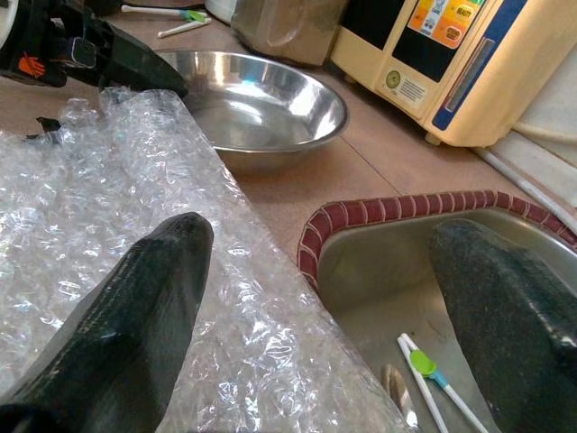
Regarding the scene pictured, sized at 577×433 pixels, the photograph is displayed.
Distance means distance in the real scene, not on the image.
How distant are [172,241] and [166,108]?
0.483 ft

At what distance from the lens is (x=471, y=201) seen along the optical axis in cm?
34.1

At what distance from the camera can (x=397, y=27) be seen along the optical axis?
1.276 feet

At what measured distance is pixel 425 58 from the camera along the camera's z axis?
0.37 metres

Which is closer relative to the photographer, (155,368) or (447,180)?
(155,368)

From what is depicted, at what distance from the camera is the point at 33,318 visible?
0.312ft

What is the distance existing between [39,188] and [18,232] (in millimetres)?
25

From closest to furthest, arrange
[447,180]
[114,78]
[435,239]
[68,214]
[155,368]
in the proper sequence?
[155,368] < [435,239] < [68,214] < [114,78] < [447,180]

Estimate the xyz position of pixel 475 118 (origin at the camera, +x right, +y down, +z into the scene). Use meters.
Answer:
(0.186, -0.091, 0.353)

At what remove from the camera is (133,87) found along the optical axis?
0.22 m

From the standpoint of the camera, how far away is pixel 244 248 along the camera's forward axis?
13.5 centimetres

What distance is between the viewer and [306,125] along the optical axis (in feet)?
0.95

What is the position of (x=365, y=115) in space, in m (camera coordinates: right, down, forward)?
(0.090, -0.110, 0.412)

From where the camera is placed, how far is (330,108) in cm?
28.0

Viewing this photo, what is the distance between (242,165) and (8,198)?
4.52 inches

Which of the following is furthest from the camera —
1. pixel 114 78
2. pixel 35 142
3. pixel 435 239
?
pixel 114 78

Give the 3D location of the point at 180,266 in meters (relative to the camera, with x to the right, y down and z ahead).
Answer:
(-0.022, 0.011, 0.074)

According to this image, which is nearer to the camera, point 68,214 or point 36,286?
point 36,286

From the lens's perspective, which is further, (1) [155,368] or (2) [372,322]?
(2) [372,322]

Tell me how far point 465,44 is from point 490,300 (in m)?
0.34

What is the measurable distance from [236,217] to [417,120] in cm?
30.2

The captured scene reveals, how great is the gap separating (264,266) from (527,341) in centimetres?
8.5

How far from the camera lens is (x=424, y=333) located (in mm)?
384
